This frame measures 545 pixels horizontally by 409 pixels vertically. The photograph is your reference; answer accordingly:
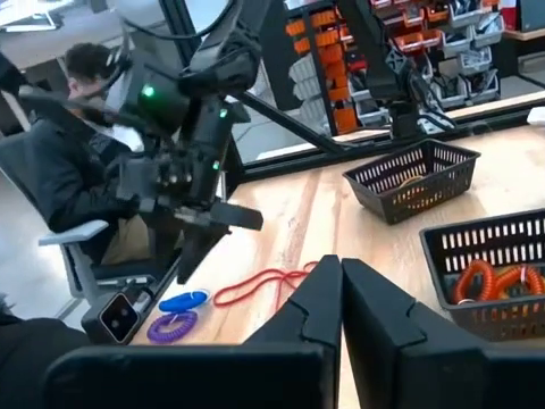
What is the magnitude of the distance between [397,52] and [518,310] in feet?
1.69

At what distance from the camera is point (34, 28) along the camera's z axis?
13.807 feet

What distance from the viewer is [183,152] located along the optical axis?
36.4cm

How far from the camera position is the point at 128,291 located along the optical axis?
451 millimetres

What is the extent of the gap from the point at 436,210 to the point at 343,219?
0.13m

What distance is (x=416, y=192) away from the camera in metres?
0.45

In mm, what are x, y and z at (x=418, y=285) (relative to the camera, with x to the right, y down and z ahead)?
(146, 81, 356)

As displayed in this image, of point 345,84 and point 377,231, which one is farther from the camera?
point 345,84

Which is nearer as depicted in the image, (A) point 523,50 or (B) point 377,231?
(B) point 377,231

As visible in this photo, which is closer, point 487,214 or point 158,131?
point 158,131

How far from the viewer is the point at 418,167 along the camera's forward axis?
1.797ft

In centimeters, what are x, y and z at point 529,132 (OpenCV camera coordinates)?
(42.7, -12.0, 57.4)

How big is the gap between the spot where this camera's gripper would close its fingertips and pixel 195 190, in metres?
0.27

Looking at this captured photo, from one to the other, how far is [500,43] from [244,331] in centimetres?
229.1

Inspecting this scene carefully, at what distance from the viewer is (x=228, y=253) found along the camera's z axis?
0.54 metres

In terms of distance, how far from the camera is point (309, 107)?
2785mm

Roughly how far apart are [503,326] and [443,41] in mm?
2054

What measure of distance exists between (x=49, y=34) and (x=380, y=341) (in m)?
5.18

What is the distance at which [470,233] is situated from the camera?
0.33 metres

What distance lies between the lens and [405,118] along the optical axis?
0.67 meters

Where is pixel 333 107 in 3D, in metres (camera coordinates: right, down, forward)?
(0.444, -0.700, 2.631)

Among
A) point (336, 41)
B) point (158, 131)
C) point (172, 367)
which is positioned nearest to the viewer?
point (172, 367)

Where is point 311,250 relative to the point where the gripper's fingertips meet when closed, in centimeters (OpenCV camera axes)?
(3.2, 4.0, 36.6)

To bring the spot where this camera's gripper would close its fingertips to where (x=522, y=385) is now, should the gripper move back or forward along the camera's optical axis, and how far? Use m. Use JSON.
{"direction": "back", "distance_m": 0.074}

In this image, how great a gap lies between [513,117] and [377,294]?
0.69 metres

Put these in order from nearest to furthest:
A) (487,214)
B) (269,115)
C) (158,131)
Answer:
(158,131)
(487,214)
(269,115)

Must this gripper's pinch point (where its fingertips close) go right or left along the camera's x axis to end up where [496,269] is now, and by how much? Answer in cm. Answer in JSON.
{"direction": "right", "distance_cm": 18.9}
